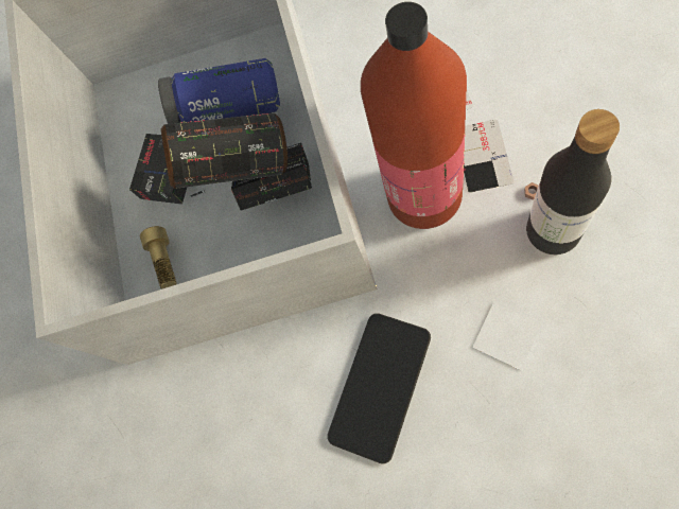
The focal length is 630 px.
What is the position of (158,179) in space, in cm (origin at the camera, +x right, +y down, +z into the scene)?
(-21.7, -9.0, 76.3)

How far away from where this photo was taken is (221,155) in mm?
638

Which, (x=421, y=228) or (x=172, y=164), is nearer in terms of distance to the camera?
(x=172, y=164)

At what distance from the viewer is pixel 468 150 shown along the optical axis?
743mm

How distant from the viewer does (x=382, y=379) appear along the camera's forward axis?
0.671 meters

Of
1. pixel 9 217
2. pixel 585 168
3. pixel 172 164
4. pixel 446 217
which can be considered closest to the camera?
pixel 585 168

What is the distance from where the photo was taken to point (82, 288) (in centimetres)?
66.3

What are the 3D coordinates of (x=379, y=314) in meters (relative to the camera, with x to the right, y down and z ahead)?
(0.044, 0.066, 0.693)

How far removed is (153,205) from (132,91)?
0.173m

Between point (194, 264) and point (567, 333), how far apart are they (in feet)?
1.407

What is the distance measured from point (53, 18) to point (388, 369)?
1.834ft

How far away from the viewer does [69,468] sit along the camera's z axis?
707 mm

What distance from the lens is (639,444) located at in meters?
0.616

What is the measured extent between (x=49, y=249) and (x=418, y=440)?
41.6 cm

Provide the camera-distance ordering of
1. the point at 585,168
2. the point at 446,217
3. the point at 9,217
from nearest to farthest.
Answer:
the point at 585,168 < the point at 446,217 < the point at 9,217

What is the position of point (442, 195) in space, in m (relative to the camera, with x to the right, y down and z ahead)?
(0.106, -0.060, 0.644)

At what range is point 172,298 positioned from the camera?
1.868 ft

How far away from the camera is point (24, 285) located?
2.586 ft

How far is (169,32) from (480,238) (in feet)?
1.542

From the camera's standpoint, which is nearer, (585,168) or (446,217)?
(585,168)

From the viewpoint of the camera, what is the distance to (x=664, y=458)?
609mm

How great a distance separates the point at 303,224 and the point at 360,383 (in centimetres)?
19.9
